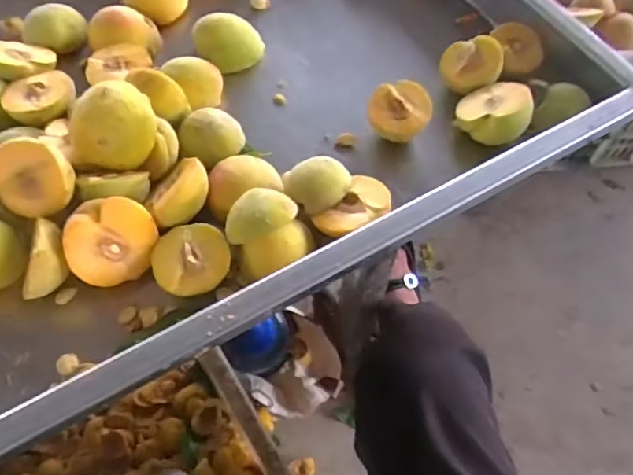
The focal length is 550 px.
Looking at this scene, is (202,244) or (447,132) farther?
(447,132)

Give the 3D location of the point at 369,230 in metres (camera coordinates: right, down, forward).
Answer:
(0.038, -0.005, 0.399)

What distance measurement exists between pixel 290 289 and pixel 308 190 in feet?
0.310

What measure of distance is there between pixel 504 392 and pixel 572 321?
0.172 meters

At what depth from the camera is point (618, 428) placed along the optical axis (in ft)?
2.532

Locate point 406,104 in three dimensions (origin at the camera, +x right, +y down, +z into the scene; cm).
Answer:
(7.9, -11.7, 48.4)

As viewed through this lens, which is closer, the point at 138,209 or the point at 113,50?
the point at 138,209

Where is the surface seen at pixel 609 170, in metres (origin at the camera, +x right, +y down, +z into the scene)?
(0.545, -0.125, 1.018)

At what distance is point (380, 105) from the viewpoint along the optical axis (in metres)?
0.491

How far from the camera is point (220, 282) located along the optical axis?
0.423 meters

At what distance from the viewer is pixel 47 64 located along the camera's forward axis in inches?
20.11

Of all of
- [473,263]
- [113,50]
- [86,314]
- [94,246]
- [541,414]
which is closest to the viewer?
[94,246]

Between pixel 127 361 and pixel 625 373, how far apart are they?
755mm

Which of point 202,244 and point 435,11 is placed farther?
point 435,11

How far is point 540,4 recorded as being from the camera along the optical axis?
535mm

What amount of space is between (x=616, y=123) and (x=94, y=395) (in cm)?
46.2

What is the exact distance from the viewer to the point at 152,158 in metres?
0.451

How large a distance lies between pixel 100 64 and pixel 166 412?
378 millimetres

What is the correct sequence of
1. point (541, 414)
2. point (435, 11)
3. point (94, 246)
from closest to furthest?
point (94, 246)
point (435, 11)
point (541, 414)

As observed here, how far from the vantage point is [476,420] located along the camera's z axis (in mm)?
376

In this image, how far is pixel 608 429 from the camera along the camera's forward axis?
77.3 cm

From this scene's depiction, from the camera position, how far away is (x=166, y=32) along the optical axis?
0.582 m

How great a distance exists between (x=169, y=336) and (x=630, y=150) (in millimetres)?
958
